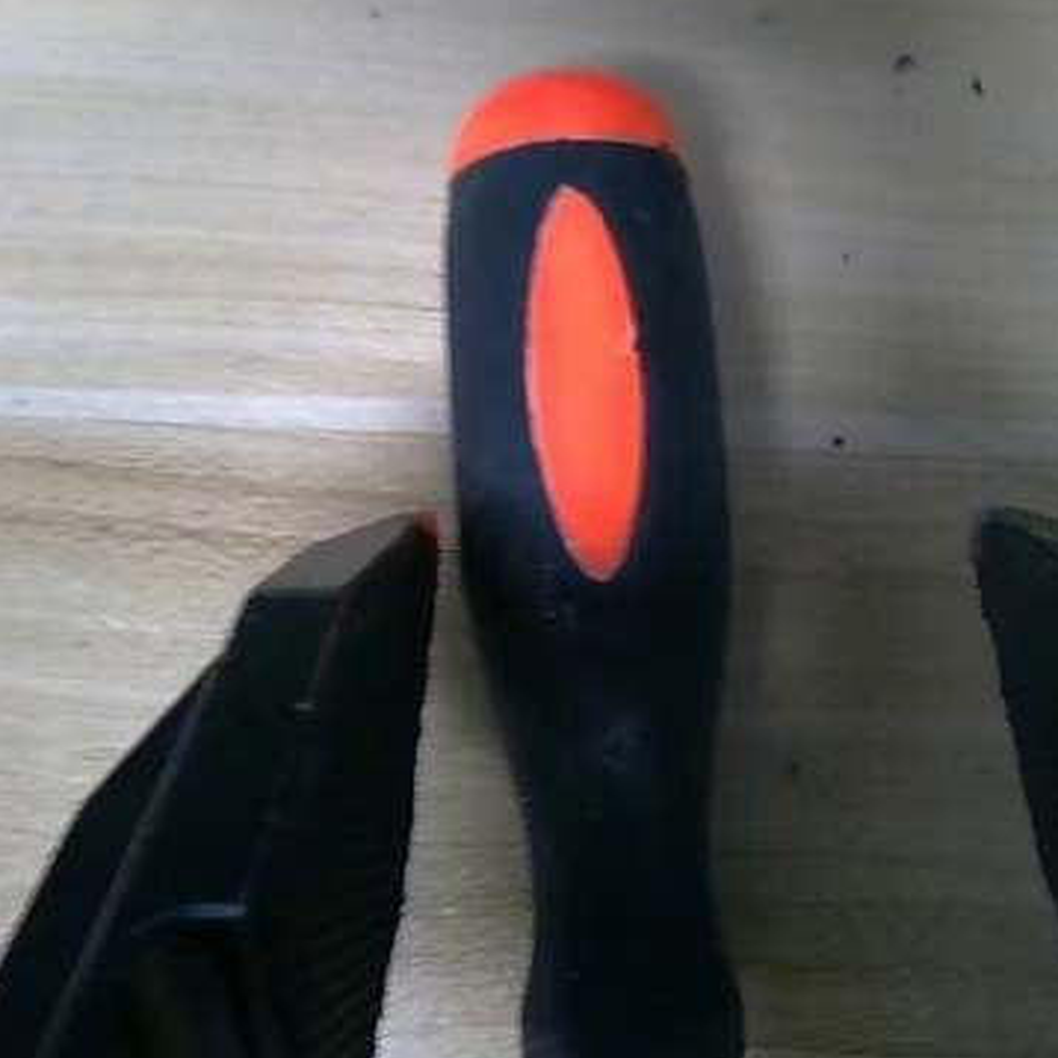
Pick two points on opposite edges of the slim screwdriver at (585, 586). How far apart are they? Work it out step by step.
True size ≈ 2.3 cm
Edges: (467, 594), (729, 578)
Apparent size = √((729 - 467)² + (594 - 578)²) = 262 px
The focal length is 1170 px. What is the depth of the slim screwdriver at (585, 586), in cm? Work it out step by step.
Depth = focal length · true size / apparent size = 1170 · 2.3 / 262 = 10.3 cm
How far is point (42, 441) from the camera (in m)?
0.117
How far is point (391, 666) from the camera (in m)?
0.095
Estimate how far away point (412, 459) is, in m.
0.120
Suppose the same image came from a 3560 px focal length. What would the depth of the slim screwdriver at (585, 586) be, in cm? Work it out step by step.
Depth = focal length · true size / apparent size = 3560 · 2.3 / 262 = 31.3 cm
